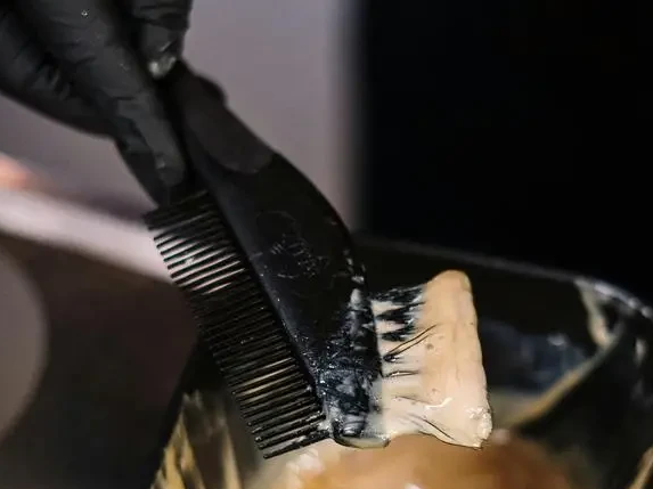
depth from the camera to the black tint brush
about 45.2 centimetres
